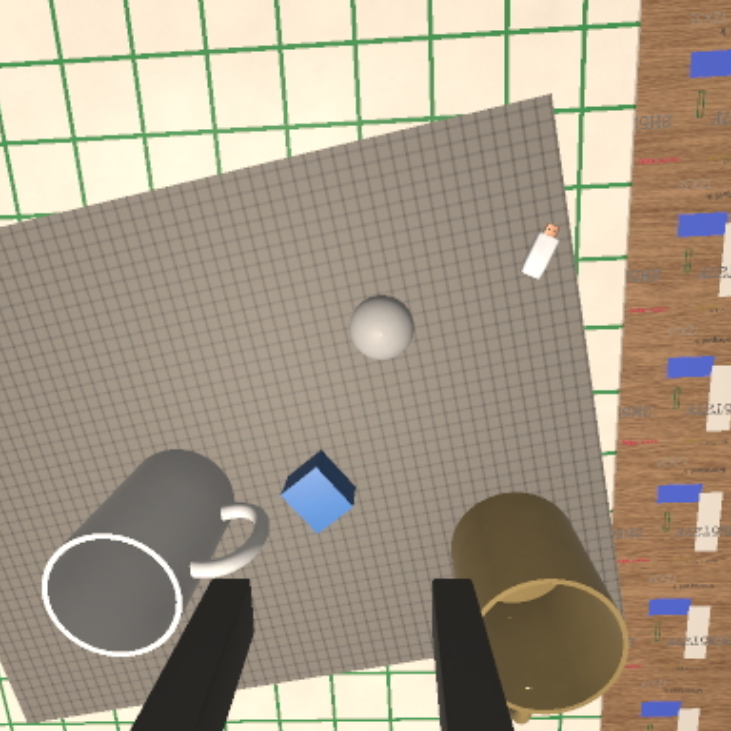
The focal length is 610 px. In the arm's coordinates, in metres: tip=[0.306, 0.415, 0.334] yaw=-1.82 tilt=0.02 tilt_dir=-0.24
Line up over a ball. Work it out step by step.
Ball: pixel (381, 328)
Spot straight below the gripper: (378, 322)
Gap right in the image ≈ 0.002 m
Gap up in the image ≈ -0.003 m
Image right, in the arm's axes = (cos(yaw), sin(yaw)) = (cos(-1.82), sin(-1.82)) = (-0.247, -0.969)
Image up, in the arm's axes = (-sin(yaw), cos(yaw)) = (0.969, -0.247)
Move = gap right × image right + gap up × image up = 0.002 × (-0.247, -0.969) + (-0.003) × (0.969, -0.247) = (-0.003, -0.001) m
Goal = tip + move = (0.306, 0.415) + (-0.003, -0.001) = (0.303, 0.414) m
Distance to move = √((-0.003)² + (-0.001)²) = 0.003 m
Already lined up (within 0.02 m)? 0.003 < 0.02, so yes
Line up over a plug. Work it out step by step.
Plug: pixel (541, 252)
Spot straight below the gripper: (378, 322)
Gap right in the image ≈ 0.099 m
Gap up in the image ≈ 0.037 m
Image right, in the arm's axes = (cos(yaw), sin(yaw)) = (cos(-1.82), sin(-1.82)) = (-0.247, -0.969)
Image up, in the arm's axes = (-sin(yaw), cos(yaw)) = (0.969, -0.247)
Move = gap right × image right + gap up × image up = 0.099 × (-0.247, -0.969) + 0.037 × (0.969, -0.247) = (0.011, -0.105) m
Goal = tip + move = (0.306, 0.415) + (0.011, -0.105) = (0.317, 0.310) m
Distance to move = √(0.011² + (-0.105)²) = 0.106 m
Already lined up (within 0.02 m)? 0.106 ≥ 0.02, so no
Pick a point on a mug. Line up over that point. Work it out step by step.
Mug: pixel (126, 581)
Spot straight below the gripper: (378, 322)
Gap right in the image ≈ -0.163 m
Gap up in the image ≈ -0.161 m
Image right, in the arm's axes = (cos(yaw), sin(yaw)) = (cos(-1.82), sin(-1.82)) = (-0.247, -0.969)
Image up, in the arm's axes = (-sin(yaw), cos(yaw)) = (0.969, -0.247)
Move = gap right × image right + gap up × image up = -0.163 × (-0.247, -0.969) + (-0.161) × (0.969, -0.247) = (-0.116, 0.198) m
Goal = tip + move = (0.306, 0.415) + (-0.116, 0.198) = (0.190, 0.613) m
Distance to move = √((-0.116)² + 0.198²) = 0.229 m
Already lined up (within 0.02 m)? 0.229 ≥ 0.02, so no
